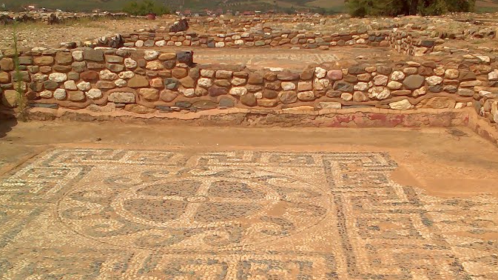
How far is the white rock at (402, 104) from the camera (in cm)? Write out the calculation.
Edge pixels: (390, 108), (410, 102)
True size ≈ 28.9 cm
Size in the image = √((410 - 390)² + (108 - 102)²) = 21 px
Focal length ≈ 530 px
Depth = focal length × true size / size in the image = 530 × 28.9 / 21 = 729.4 cm
